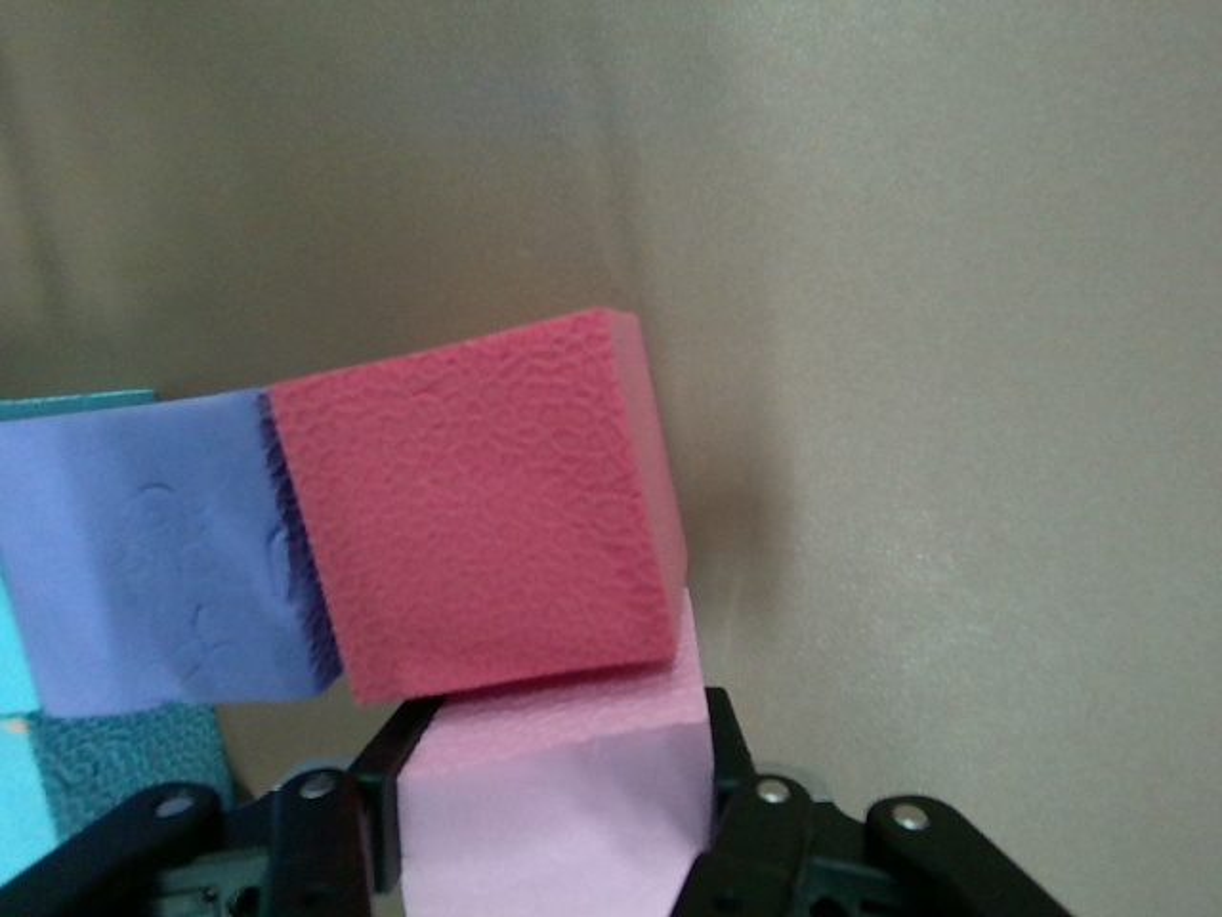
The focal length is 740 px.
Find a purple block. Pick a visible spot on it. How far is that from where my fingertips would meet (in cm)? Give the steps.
Where the fingertips would meet: at (570, 746), depth ≈ 16.4 cm
Purple block: at (144, 554), depth ≈ 13.4 cm
Ahead = object depth - fingertip depth = 13.4 - 16.4 = -3.0 cm
Right of the fingertips ≈ -7.6 cm
Down from the fingertips ≈ -4.6 cm
Distance = sqrt(ahead^2 + right^2 + down^2) = sqrt((-3.0)^2 + (-7.6)^2 + (-4.6)^2) = 9.4 cm
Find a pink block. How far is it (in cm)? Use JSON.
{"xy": [554, 801], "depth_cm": 12.4}
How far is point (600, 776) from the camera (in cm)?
12.3
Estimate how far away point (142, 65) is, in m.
0.177
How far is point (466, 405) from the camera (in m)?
0.120
